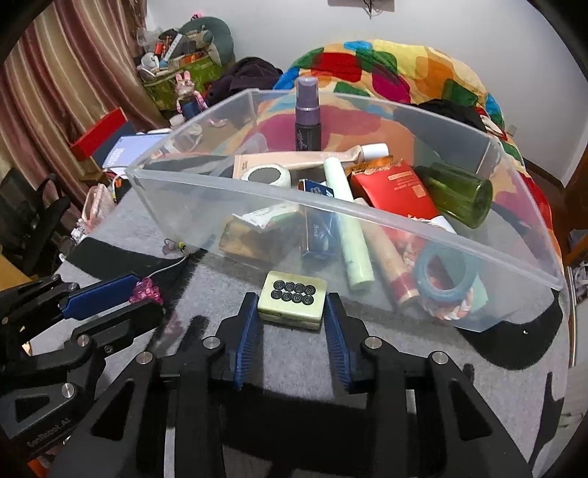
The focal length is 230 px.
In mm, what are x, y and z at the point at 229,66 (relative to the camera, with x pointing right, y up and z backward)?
(-451, 1335, -1277)

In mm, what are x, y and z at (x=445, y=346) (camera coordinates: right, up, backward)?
(95, -62, -104)

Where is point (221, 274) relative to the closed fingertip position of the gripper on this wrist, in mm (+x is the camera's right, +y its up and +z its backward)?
(-47, 16, -20)

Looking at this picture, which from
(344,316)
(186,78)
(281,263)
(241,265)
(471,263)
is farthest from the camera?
(186,78)

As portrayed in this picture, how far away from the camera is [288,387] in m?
0.102

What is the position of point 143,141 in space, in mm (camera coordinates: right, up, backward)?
(-536, 379, -645)

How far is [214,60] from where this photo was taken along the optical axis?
1177 millimetres

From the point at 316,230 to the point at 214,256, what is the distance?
0.095 metres

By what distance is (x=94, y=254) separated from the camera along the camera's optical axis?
167mm

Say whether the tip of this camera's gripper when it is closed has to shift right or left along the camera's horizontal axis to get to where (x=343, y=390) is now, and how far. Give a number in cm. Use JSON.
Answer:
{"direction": "right", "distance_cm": 2.7}

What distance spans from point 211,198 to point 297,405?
0.113 meters

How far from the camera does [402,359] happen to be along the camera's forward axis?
2.62 inches

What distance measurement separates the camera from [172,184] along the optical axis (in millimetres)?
105

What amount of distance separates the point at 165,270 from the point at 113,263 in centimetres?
6.9

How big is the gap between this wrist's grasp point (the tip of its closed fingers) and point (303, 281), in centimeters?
1.8

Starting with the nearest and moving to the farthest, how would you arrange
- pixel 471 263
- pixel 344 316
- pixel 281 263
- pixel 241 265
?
pixel 471 263, pixel 344 316, pixel 281 263, pixel 241 265

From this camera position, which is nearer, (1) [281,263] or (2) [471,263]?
(2) [471,263]

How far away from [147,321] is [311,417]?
9.8 cm

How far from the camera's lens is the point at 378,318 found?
12.1cm

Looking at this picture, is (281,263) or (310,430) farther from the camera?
(281,263)

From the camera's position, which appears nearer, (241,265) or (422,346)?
(422,346)

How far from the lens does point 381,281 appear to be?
0.335 feet

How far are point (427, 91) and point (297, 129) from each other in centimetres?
65.4

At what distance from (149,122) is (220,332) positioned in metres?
1.877

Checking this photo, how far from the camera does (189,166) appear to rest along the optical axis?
0.537 feet

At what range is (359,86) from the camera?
513 mm

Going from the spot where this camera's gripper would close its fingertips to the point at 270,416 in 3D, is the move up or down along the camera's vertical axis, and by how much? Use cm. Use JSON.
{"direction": "down", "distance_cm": 5.2}
